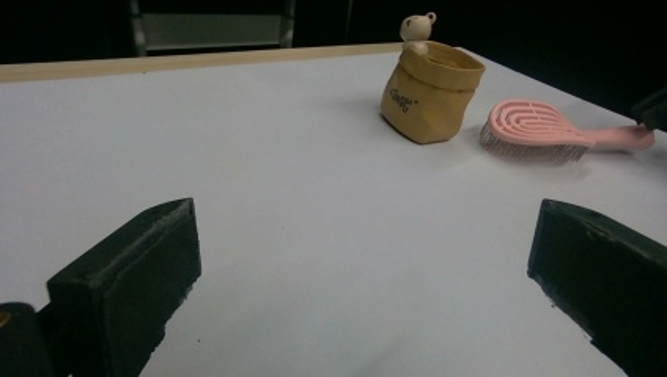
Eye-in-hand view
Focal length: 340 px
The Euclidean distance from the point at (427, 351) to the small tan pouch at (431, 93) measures 215 mm.
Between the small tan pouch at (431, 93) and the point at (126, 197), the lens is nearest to the point at (126, 197).
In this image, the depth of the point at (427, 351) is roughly 171 mm.
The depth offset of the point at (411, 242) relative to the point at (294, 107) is -119 mm.
